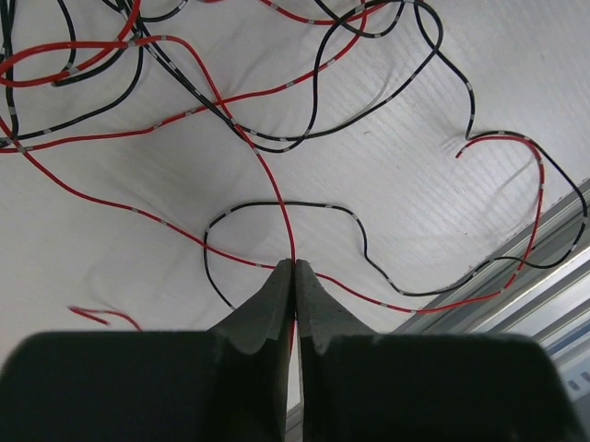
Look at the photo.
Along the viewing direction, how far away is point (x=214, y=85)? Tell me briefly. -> Measured from the camera, point (x=214, y=85) is 14.0 cm away.
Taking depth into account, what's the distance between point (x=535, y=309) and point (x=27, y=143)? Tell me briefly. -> The vector from point (x=535, y=309) to point (x=27, y=143) has a length of 27.9 cm.
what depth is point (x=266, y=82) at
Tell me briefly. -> Along the camera's viewing axis, point (x=266, y=82) is 14.2 cm out.
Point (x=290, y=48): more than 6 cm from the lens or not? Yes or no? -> Yes.
